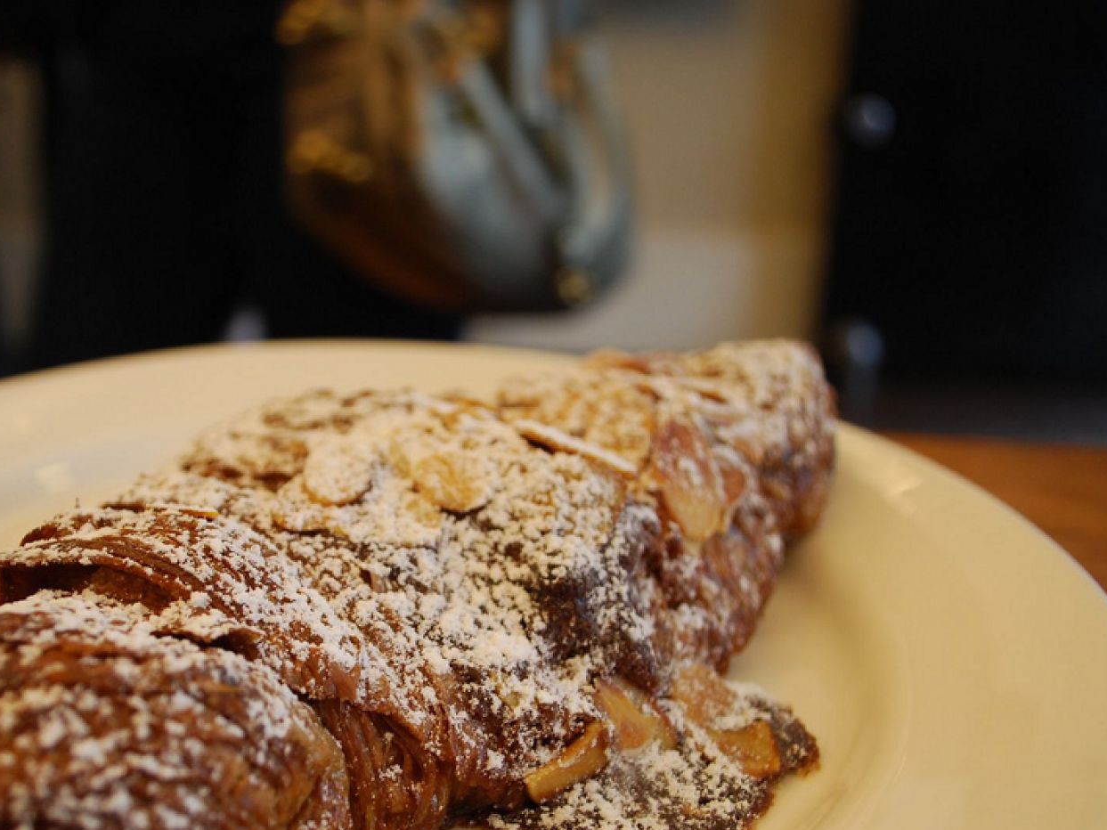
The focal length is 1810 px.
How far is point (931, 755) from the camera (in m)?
0.243
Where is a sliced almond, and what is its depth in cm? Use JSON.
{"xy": [573, 446], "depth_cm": 27.5}
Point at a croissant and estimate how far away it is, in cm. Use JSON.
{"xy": [375, 646], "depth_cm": 24.3}
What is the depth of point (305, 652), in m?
0.233
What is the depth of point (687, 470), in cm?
28.2
